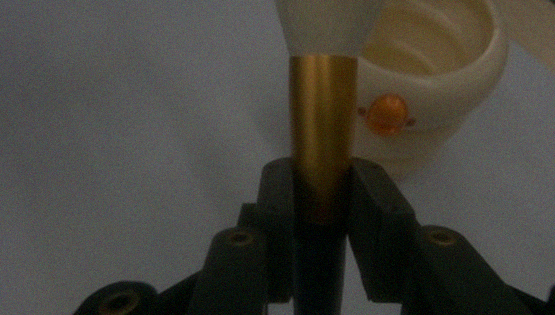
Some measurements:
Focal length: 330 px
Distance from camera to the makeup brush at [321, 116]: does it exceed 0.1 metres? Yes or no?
no
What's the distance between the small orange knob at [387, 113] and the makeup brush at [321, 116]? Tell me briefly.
They're about 0.078 metres apart.
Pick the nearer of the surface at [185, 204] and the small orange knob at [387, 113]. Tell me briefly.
Pretty sure it's the small orange knob at [387, 113].
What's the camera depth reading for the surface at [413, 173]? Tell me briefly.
Around 0.226 metres.
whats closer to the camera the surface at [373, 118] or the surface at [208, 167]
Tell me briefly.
The surface at [373, 118] is in front.
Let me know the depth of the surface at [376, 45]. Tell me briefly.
It's roughly 0.216 metres from the lens.
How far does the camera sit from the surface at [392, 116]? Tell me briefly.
That's 0.144 metres.
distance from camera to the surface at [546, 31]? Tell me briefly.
It's 0.306 metres away.
